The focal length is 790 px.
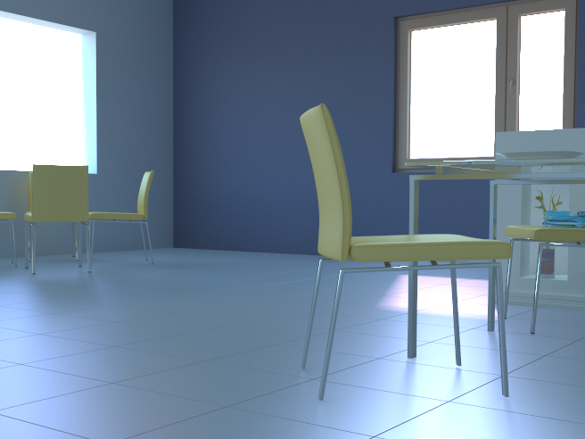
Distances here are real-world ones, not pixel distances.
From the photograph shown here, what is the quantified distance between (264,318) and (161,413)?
1.44m

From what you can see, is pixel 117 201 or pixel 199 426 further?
pixel 117 201

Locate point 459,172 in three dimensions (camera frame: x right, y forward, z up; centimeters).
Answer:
(51, 242, 14)

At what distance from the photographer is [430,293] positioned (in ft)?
13.5

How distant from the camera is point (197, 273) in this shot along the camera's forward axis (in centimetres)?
515

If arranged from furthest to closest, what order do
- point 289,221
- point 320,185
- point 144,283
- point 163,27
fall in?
1. point 163,27
2. point 289,221
3. point 144,283
4. point 320,185

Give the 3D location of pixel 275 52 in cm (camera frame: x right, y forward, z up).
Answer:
(-16, 719, 151)

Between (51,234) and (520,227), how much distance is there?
476cm

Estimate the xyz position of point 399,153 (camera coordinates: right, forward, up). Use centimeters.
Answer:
(88, 650, 54)

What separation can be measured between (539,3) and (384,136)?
155 cm

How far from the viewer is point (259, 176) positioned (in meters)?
7.31

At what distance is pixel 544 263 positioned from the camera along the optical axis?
358cm

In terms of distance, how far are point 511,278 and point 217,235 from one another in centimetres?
433

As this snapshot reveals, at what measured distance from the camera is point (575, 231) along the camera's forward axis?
2.83m

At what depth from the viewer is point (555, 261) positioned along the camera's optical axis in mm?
3591

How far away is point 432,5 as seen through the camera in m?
6.27

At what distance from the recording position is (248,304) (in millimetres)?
3606

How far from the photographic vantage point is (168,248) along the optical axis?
784 cm

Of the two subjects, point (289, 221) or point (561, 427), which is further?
point (289, 221)

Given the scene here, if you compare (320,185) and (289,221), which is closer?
(320,185)

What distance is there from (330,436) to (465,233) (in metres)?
4.74

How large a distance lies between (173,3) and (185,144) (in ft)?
4.65

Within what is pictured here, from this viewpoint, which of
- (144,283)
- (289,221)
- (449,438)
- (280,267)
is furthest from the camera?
(289,221)
